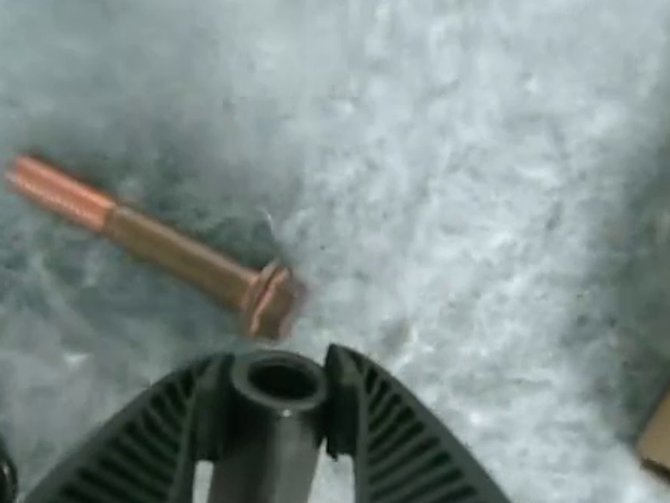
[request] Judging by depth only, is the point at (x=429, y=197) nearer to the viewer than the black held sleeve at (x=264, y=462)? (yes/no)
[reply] no
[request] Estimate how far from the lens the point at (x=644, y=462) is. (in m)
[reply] It's about 0.149 metres away.
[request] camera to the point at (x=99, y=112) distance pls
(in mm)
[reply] Looks like 159 millimetres.
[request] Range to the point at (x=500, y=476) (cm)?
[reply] It's roughly 15.2 centimetres from the lens.
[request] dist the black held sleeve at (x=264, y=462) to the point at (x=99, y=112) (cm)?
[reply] Close to 9.3 centimetres.
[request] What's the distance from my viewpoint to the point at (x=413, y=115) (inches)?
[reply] Somewhere near 6.2 inches.
